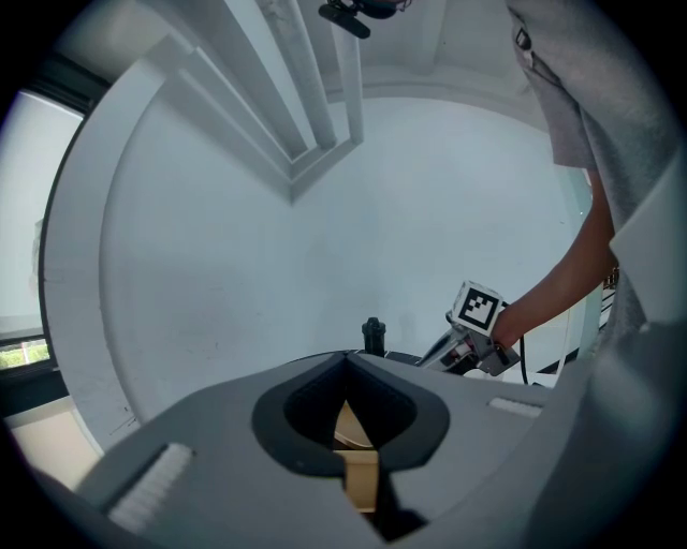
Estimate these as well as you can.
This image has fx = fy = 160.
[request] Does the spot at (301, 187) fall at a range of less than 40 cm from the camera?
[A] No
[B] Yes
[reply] [A] No
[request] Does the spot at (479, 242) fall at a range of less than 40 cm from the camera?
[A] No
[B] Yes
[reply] [A] No
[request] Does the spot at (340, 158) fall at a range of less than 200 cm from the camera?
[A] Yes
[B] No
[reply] [A] Yes
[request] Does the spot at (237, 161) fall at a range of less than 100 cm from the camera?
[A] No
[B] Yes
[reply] [B] Yes
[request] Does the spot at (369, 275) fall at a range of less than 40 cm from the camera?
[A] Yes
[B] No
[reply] [B] No
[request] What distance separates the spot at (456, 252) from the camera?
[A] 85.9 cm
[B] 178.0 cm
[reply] [A] 85.9 cm
